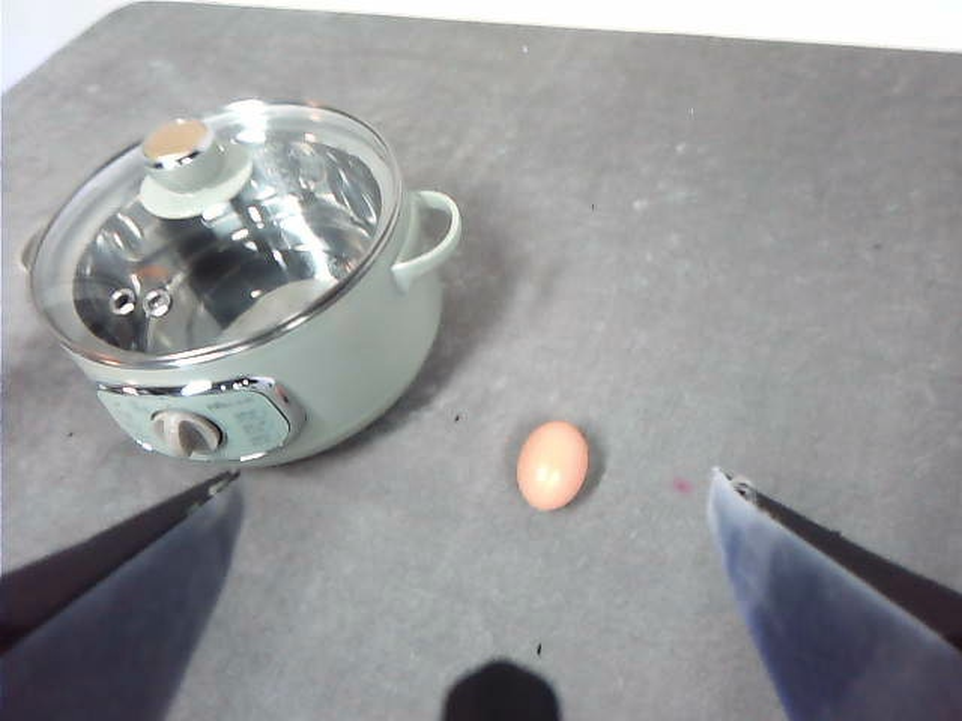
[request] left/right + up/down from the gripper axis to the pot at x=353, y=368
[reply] Left by 8.6 cm, then down by 8.6 cm.
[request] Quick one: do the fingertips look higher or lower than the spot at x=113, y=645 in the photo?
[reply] Higher.
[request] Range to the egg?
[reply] 41.0 cm.
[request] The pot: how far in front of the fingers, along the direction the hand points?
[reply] 27.5 cm.
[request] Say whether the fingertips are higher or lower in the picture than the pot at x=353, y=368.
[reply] Lower.
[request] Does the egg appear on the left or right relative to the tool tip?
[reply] Right.
